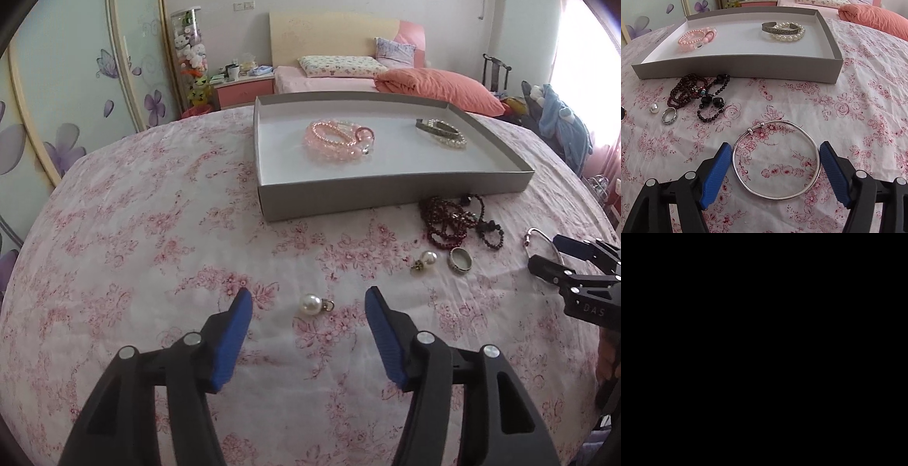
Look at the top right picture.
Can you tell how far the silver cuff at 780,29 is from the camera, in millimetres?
211 mm
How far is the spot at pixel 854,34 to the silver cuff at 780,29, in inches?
6.6 in
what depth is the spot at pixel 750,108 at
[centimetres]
14.9 cm
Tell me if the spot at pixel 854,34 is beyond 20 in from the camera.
nope
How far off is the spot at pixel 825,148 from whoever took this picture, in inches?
4.1 in
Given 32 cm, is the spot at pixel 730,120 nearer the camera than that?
yep
